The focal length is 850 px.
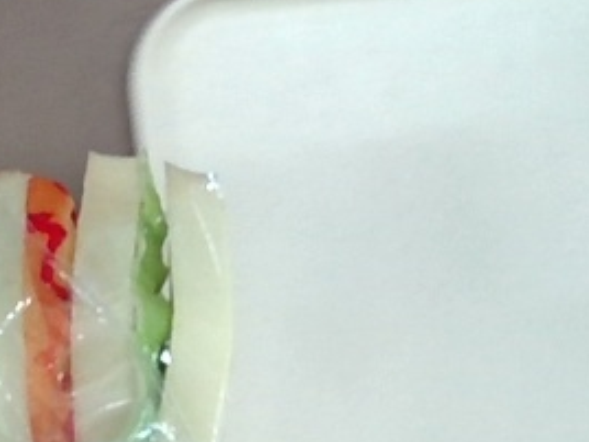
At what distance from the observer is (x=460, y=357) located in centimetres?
33.3

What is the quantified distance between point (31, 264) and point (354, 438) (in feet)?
0.64

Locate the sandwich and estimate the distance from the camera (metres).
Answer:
(95, 392), 0.154 metres

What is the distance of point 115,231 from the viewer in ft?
0.58

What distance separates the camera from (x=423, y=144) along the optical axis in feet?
1.05

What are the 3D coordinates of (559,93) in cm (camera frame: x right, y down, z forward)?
(9.7, -4.7, 32.7)

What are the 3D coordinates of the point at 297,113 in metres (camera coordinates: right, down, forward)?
(0.001, -0.039, 0.313)

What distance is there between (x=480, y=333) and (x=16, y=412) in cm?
21.9

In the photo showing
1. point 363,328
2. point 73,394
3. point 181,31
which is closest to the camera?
point 73,394

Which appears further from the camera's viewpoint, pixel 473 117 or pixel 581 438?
pixel 581 438

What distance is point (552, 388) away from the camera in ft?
1.11

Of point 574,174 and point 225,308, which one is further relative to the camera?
point 574,174

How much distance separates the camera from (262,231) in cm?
31.6

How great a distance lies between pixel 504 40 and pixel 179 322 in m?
0.20

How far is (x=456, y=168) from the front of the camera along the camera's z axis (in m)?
0.32

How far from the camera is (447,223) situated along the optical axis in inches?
12.83

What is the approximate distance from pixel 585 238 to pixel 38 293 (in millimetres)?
235

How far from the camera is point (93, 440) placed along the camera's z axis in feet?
0.49
